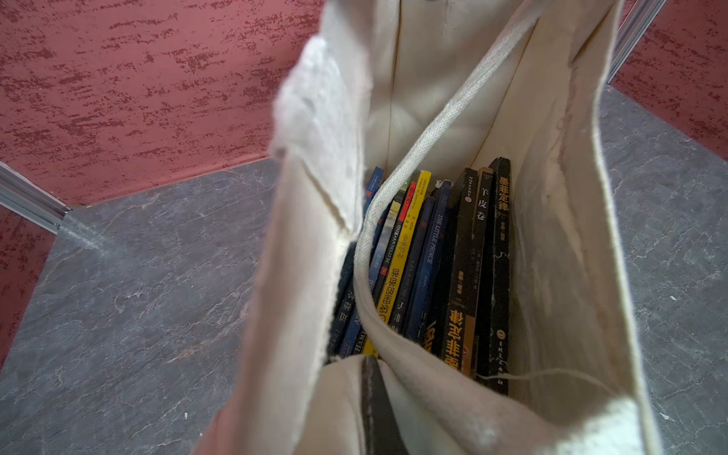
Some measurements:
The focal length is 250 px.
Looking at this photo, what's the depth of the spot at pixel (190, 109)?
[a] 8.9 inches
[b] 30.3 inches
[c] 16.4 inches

c

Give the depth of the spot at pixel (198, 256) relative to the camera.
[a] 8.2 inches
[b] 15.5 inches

b

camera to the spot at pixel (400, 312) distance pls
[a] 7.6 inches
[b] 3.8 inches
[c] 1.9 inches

a

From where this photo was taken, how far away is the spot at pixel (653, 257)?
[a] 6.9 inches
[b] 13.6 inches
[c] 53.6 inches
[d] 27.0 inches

b

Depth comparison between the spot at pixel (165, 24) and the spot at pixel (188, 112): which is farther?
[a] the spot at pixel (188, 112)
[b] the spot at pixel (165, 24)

a

